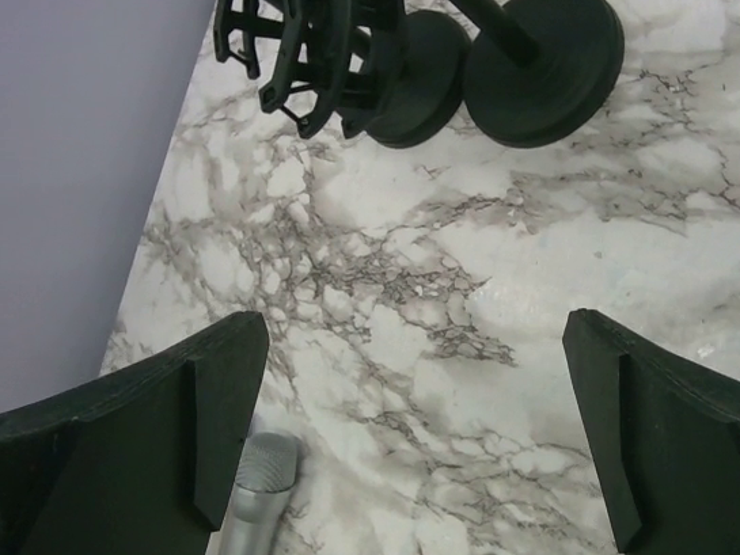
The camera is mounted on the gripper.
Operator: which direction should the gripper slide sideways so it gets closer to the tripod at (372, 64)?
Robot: left
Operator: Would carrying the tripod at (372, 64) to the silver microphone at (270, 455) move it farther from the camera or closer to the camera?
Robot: farther
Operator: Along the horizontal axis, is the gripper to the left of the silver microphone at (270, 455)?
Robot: no
